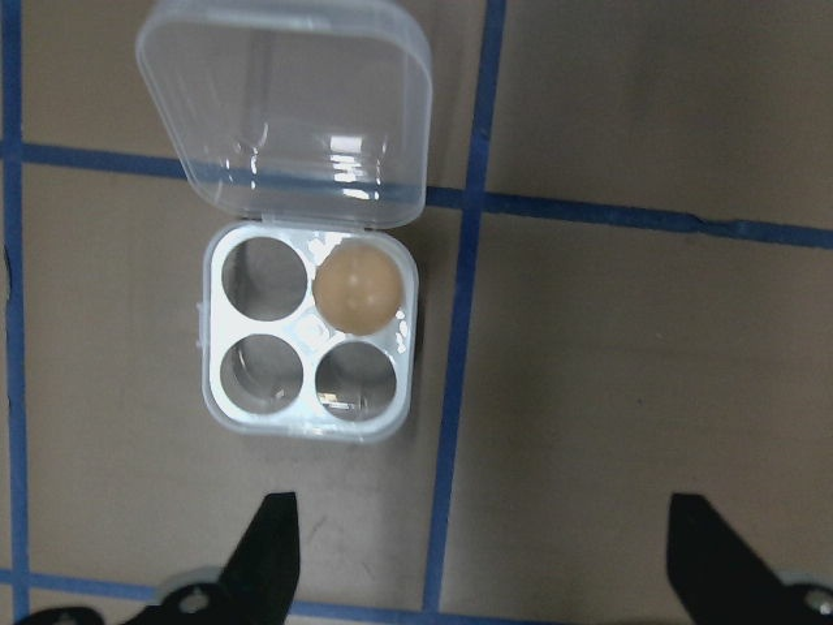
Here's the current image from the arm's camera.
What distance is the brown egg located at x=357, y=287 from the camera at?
about 26 centimeters

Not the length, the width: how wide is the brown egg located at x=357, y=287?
about 4 centimeters

